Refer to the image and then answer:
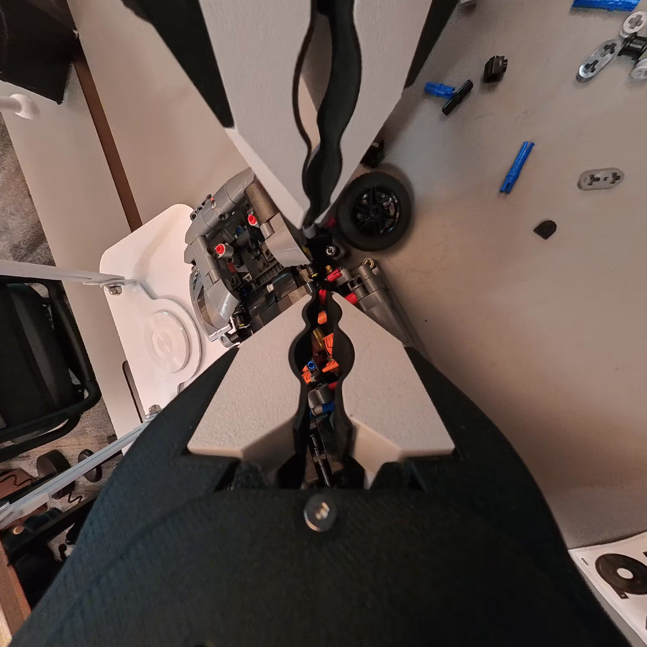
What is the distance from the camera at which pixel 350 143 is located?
0.098m

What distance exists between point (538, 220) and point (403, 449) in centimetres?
15.0

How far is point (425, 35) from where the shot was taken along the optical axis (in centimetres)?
7.9

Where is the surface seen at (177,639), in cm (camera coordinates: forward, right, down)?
(3.7, -2.0, 4.3)

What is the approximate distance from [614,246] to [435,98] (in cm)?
12.1

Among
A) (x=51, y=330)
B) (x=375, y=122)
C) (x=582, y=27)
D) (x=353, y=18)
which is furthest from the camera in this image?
(x=51, y=330)

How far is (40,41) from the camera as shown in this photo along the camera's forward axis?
0.801ft

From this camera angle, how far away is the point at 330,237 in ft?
0.534

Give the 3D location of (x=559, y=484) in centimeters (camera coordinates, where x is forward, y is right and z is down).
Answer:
(16.0, 13.9, 9.5)

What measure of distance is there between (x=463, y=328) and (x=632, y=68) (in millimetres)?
134

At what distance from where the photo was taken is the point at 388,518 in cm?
4.8

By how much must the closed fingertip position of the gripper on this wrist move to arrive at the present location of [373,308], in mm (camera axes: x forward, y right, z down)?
(-7, 27, 7)

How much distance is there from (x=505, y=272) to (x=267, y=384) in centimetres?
14.8

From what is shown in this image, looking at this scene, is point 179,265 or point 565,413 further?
point 179,265

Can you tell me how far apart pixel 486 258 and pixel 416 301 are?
45 millimetres

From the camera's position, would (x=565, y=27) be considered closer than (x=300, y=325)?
No

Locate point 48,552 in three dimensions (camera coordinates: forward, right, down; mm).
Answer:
(1337, -1355, 1130)

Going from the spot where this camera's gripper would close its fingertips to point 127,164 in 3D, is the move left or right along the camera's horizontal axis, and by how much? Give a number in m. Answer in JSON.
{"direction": "left", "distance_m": 0.188}

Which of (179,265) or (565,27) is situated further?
(179,265)

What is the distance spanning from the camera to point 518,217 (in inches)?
5.78

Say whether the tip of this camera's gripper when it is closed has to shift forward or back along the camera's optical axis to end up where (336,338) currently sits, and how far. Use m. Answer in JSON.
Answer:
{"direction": "back", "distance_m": 0.045}

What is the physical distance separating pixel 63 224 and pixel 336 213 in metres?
0.354

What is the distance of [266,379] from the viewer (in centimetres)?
8.2

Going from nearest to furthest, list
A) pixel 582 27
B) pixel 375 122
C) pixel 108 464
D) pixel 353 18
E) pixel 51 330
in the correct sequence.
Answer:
pixel 353 18 → pixel 375 122 → pixel 582 27 → pixel 51 330 → pixel 108 464

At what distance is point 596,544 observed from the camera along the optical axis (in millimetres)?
158

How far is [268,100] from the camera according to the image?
0.075 metres

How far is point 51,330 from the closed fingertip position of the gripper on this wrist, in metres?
1.168
